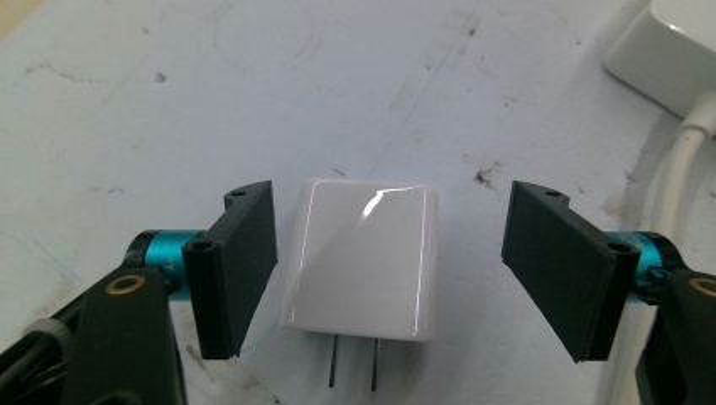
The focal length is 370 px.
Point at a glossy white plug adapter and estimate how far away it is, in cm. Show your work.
Location: (363, 257)
Edges: (356, 335), (370, 182)
Span in pixels = √((370 - 356)² + (335 - 182)²) = 154 px
Real span ≈ 4.7 cm
Distance = focal length · real span / span in pixels = 370 · 4.7 / 154 = 11.3 cm
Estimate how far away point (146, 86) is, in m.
0.174
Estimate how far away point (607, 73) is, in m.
0.161
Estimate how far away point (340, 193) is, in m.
0.120
